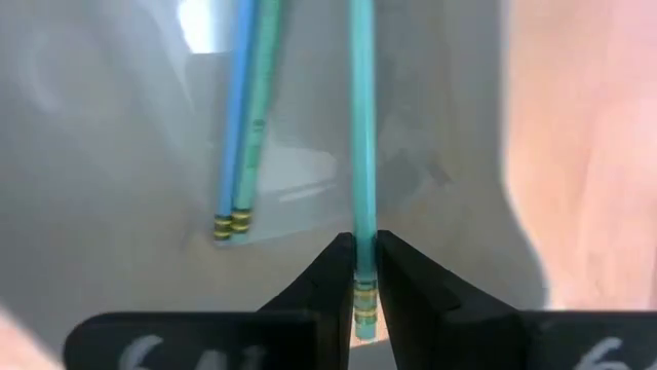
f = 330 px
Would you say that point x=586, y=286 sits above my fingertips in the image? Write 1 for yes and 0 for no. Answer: 0
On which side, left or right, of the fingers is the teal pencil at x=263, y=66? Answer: left
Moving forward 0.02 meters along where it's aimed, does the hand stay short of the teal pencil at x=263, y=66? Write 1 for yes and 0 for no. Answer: 1
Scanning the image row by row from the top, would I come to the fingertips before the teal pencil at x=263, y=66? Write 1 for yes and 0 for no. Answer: 0
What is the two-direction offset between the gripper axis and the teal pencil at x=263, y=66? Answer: left by 0.038 meters and up by 0.056 meters
